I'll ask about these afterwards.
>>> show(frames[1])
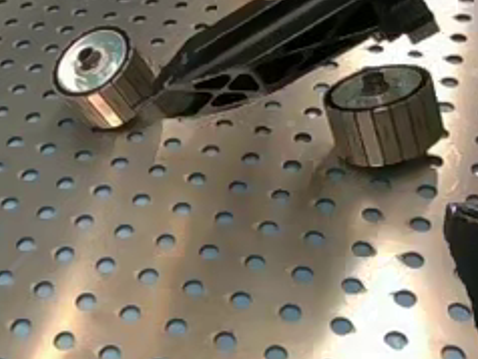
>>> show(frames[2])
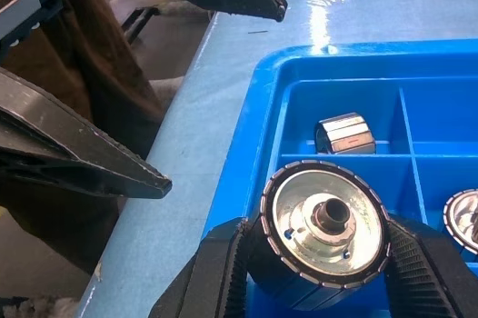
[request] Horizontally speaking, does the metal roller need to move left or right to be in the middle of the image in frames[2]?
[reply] left
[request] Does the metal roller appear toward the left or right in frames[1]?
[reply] right
